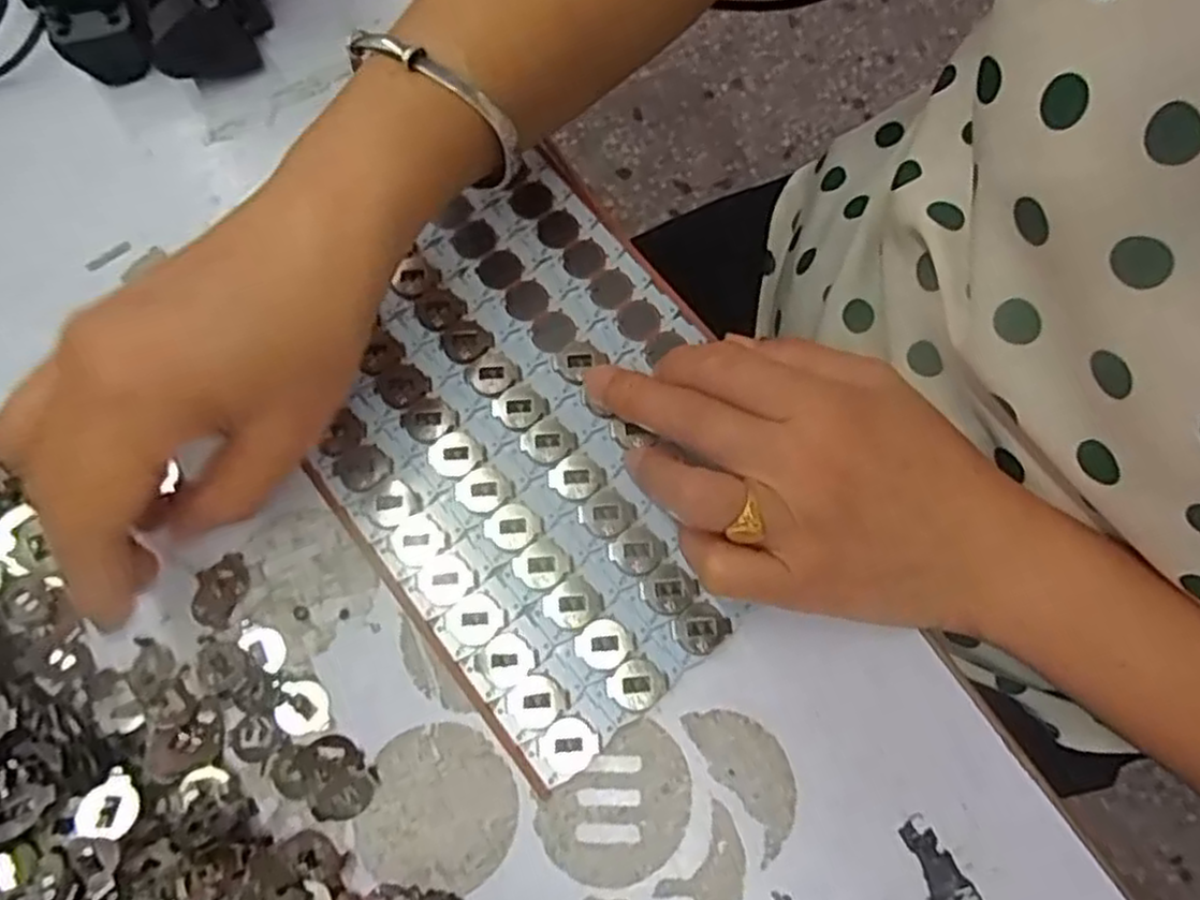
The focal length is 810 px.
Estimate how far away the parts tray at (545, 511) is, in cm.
31.5
